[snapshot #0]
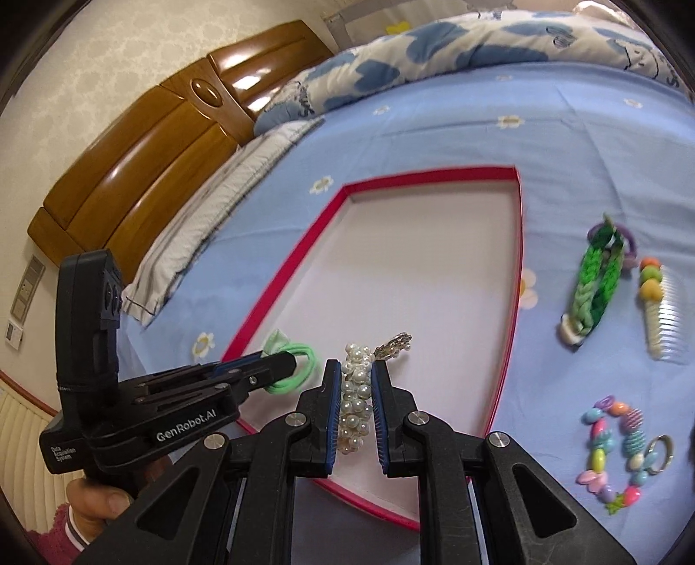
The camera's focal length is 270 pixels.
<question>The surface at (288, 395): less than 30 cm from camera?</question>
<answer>Yes</answer>
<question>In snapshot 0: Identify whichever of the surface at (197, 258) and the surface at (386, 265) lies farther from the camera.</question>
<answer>surface at (197, 258)</answer>
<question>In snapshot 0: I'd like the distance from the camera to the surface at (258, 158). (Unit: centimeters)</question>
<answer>62.5</answer>
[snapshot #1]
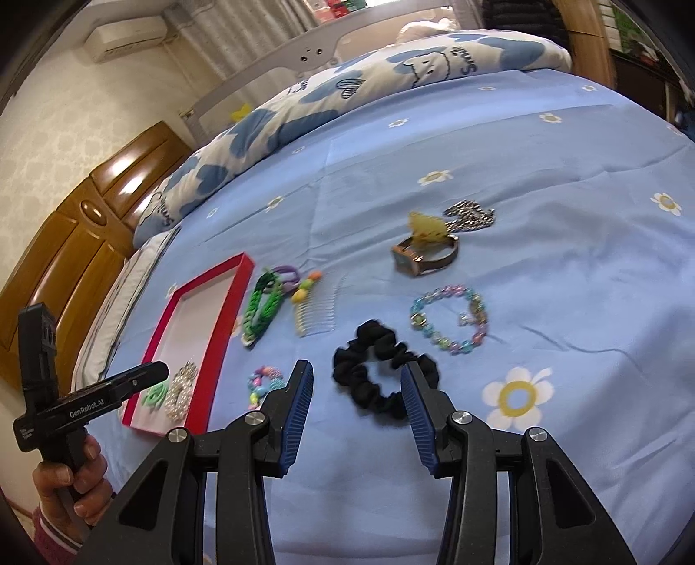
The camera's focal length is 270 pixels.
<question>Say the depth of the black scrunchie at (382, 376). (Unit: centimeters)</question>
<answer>19.6</answer>
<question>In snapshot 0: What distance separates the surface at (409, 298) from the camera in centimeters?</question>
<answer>20.4</answer>
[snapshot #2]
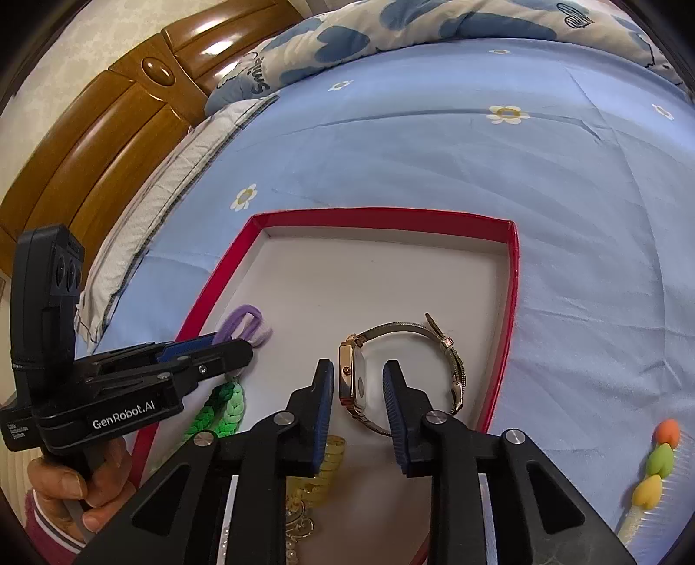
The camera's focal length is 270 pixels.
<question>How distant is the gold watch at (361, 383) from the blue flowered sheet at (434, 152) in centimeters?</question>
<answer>19.8</answer>
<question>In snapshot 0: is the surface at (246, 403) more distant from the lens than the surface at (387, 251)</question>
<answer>No</answer>
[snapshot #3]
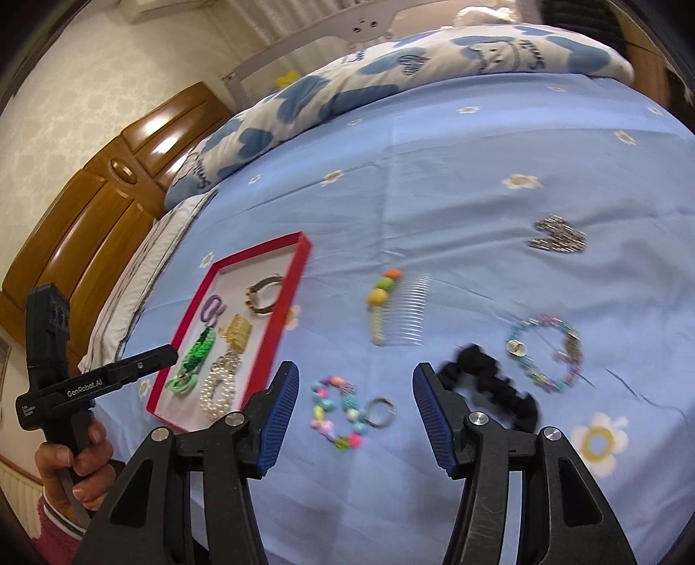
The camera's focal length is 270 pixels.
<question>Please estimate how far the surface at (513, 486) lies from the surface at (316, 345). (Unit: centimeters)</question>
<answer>21.5</answer>
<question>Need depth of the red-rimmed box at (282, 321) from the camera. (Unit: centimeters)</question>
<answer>29.4</answer>
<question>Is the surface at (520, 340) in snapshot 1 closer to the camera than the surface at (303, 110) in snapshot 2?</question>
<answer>Yes</answer>
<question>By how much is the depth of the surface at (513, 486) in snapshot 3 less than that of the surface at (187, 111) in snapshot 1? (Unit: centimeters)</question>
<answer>111.1</answer>
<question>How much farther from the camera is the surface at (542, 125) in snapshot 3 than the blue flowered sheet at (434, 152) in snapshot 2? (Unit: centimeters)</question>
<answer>11.2</answer>
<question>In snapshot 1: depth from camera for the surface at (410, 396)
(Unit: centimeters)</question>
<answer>10.4</answer>
